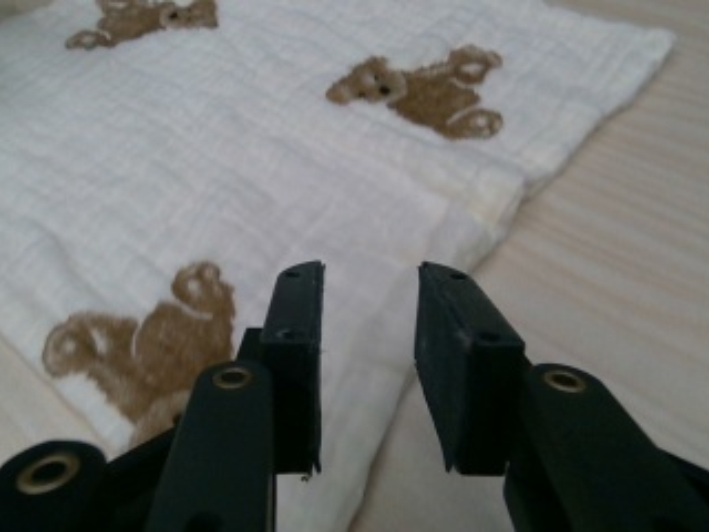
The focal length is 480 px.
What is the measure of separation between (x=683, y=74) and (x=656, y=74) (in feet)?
0.037

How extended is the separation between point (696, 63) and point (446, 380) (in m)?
0.230

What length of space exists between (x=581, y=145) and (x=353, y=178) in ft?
0.308

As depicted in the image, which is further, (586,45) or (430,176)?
(586,45)

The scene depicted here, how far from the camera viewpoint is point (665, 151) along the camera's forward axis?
0.198 metres

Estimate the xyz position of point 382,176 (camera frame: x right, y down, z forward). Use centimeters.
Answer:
(1.1, -3.6, 19.2)

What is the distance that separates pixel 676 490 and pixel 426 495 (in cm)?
8.9

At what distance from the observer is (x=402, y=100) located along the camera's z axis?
217 mm

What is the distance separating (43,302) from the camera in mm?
164

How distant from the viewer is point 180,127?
21.1cm

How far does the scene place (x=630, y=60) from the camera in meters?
0.227

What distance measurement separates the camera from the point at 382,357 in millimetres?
152

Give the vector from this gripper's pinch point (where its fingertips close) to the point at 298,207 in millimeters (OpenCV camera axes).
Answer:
(-23, -29, 72)

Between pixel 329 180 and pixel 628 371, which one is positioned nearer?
pixel 628 371

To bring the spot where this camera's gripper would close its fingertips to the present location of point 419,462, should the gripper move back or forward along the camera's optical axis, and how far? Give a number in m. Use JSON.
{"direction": "forward", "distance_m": 0.023}

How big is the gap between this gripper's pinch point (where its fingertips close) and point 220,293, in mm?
71

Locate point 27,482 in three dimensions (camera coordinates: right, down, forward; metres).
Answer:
(-0.037, 0.024, 0.051)

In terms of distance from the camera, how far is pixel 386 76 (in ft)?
0.744

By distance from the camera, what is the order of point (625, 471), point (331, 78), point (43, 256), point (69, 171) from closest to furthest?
point (625, 471)
point (43, 256)
point (69, 171)
point (331, 78)

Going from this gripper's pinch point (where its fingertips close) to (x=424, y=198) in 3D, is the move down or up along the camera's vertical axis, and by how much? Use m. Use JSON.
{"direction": "up", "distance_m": 0.032}

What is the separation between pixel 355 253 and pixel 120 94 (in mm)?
148

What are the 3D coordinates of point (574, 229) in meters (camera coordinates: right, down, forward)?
(0.079, -0.013, 0.178)

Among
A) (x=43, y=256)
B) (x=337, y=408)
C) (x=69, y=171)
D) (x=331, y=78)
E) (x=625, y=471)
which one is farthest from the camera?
(x=331, y=78)

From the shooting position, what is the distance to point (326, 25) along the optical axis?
251 millimetres

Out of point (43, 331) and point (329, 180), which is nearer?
point (43, 331)

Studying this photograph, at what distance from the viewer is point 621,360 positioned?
151 mm

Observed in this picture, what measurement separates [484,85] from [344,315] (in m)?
0.132
